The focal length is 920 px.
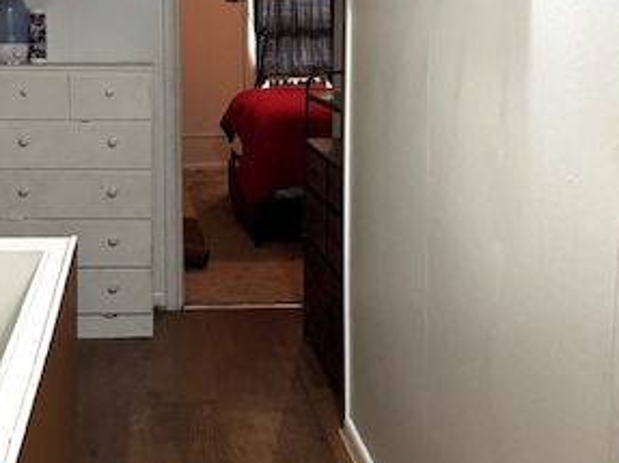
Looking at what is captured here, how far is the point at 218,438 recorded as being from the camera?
2.82 metres

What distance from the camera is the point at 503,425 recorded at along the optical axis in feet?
5.28

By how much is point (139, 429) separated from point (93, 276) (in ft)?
2.83

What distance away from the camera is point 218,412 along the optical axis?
300cm

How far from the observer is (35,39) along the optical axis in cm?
363

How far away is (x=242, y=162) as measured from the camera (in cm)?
498

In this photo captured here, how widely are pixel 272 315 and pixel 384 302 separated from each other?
169 centimetres

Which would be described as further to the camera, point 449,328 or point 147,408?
point 147,408

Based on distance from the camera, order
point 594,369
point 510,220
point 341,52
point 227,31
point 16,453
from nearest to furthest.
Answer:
point 16,453 < point 594,369 < point 510,220 < point 341,52 < point 227,31

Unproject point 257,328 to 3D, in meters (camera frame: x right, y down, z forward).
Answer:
(-0.22, 0.39, 3.80)

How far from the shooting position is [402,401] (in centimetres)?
223

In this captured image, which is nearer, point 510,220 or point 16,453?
point 16,453

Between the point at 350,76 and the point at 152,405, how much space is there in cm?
126

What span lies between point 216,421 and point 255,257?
1989mm

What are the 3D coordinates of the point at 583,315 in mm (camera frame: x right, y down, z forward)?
(361, 109, 1320)

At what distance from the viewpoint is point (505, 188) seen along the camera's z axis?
1.55 m

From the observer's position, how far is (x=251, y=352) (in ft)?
11.6

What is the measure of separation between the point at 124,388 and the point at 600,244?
2183mm

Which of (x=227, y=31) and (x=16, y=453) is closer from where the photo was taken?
(x=16, y=453)

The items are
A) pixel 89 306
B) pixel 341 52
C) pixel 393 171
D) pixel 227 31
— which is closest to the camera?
pixel 393 171

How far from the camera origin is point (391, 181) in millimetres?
2223

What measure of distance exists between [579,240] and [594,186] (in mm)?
88

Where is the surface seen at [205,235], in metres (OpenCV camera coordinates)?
(-0.60, 0.03, 5.29)
